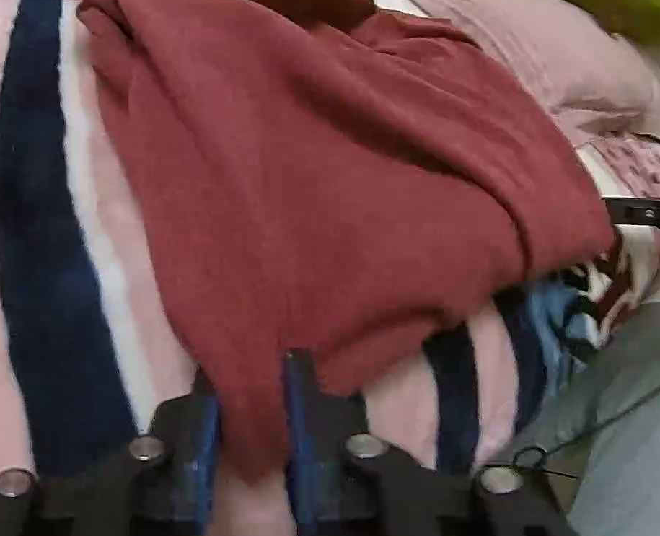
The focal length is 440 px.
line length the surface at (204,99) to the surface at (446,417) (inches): 6.0
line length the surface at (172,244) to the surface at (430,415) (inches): 4.4
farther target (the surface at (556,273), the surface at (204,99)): surface at (556,273)
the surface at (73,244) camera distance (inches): 5.2
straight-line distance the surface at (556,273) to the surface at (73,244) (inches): 10.2
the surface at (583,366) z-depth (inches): 9.6
